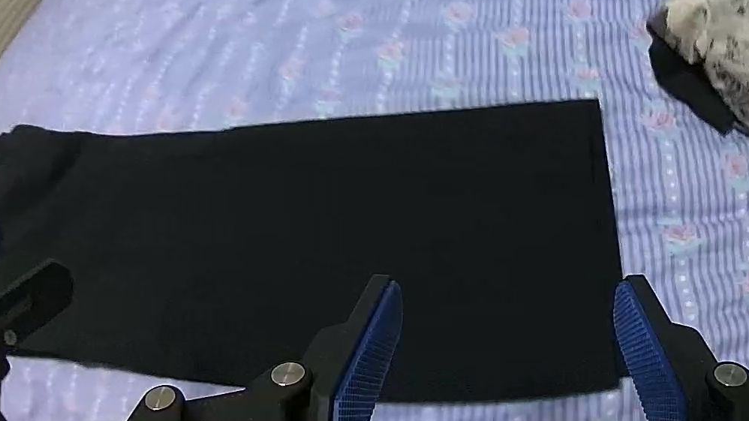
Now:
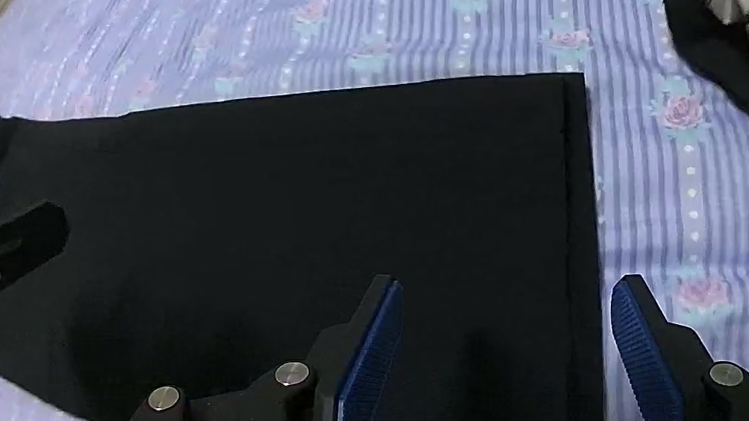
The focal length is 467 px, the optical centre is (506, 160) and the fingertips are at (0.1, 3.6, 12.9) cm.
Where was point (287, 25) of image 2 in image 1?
[371, 60]
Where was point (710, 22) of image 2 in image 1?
[679, 62]
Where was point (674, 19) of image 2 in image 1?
[655, 61]
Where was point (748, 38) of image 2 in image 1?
[705, 72]
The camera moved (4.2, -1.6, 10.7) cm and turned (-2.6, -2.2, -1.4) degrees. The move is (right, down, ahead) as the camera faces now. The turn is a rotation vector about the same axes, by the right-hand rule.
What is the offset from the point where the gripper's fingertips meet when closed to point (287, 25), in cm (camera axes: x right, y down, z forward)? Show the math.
Match in image 1: (371, 60)
Lens distortion: too large to triangulate
Depth by eye ≈ 26.2 cm
Right of the camera ≈ -13.8 cm
Down from the camera ≈ -8.5 cm
Offset = (right, down, depth) − fingertips = (-13.8, -8.5, 26.2) − (0.1, 3.6, 12.9) = (-13.9, -12.1, 13.3) cm
Between the fingers? no
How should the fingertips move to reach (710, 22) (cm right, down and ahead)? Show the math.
Match in image 1: (679, 62)
Lens distortion: too large to triangulate
Depth by eye ≈ 20.1 cm
Right of the camera ≈ 9.8 cm
Down from the camera ≈ -6.6 cm
Offset = (right, down, depth) − fingertips = (9.8, -6.6, 20.1) − (0.1, 3.6, 12.9) = (9.7, -10.2, 7.2) cm
Between the fingers? no
